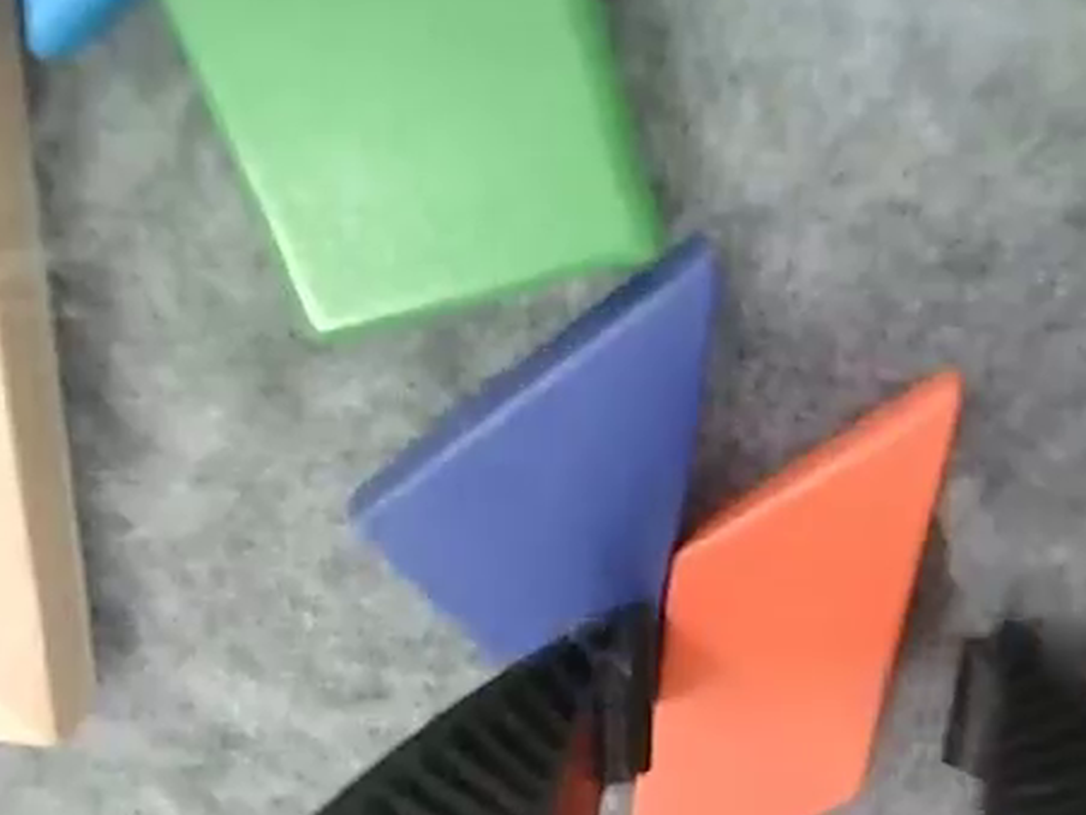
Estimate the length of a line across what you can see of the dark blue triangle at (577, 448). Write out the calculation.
Physical size ≈ 2.7 cm
Endpoints: (517, 365), (664, 570)
Size in pixels = √((664 − 517)² + (570 − 365)²) = 252 px
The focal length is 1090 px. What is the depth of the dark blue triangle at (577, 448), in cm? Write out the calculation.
Depth = focal length × physical size / size in pixels = 1090 × 2.7 / 252 = 11.7 cm
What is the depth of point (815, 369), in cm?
11.0
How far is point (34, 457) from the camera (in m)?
0.113
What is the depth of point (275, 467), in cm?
11.7
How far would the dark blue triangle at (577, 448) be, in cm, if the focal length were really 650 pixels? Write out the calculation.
Depth = focal length × physical size / size in pixels = 650 × 2.7 / 252 = 7.0 cm
